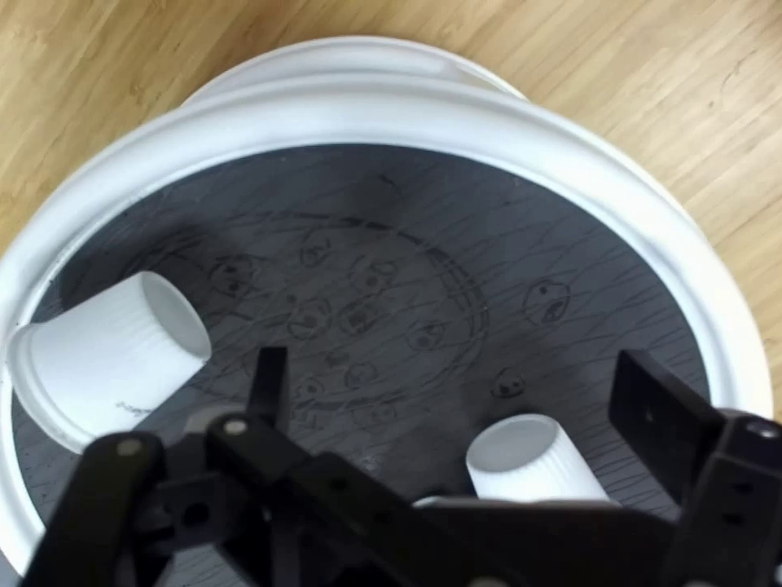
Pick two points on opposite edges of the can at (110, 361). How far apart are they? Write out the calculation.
Physical size ≈ 5.9 cm
Endpoints: (22, 404), (200, 319)
Size in the image = √((200 − 22)² + (404 − 319)²) = 197 px
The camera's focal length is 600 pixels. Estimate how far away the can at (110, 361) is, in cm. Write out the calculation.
Distance = focal length × physical size / size in the image = 600 × 5.9 / 197 = 18.0 cm
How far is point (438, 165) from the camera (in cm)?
18.1
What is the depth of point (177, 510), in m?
0.111
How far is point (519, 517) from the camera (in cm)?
9.3
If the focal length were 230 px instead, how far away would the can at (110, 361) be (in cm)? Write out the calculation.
Distance = focal length × physical size / size in the image = 230 × 5.9 / 197 = 6.9 cm
